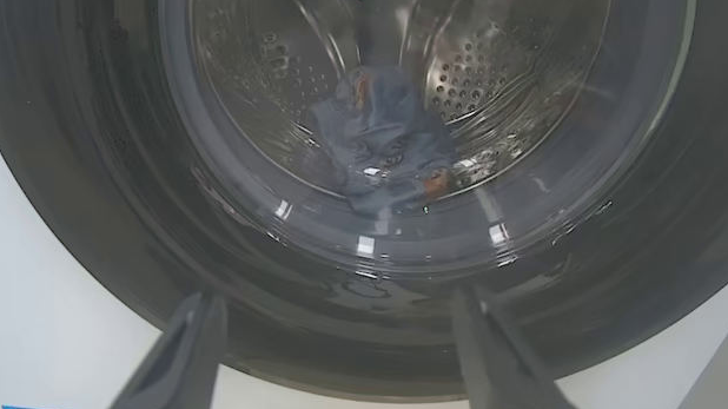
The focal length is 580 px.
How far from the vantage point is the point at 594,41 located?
0.338 metres

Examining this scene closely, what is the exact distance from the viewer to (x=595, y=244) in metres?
0.357

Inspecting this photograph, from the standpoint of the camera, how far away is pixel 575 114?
365 mm

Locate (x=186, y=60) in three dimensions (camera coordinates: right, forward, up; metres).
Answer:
(-0.101, 0.325, 0.082)

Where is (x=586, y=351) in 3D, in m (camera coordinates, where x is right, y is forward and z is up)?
(0.145, 0.375, -0.097)

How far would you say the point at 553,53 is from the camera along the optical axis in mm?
354

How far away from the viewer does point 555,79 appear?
36.2 cm

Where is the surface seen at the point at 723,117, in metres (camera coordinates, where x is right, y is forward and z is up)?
(0.195, 0.309, 0.047)

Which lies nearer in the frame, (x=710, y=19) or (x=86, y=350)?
(x=710, y=19)

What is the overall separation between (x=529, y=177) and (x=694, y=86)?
114 mm

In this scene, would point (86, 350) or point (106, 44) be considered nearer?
point (106, 44)

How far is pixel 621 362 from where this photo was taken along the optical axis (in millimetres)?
455

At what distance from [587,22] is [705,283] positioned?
6.89 inches

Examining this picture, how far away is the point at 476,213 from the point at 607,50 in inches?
5.27

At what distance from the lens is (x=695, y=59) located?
303mm

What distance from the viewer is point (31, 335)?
1.343 feet

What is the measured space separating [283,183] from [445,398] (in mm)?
187

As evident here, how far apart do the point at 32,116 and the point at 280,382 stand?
229 millimetres

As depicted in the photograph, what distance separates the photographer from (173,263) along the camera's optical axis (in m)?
0.342

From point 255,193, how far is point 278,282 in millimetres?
59
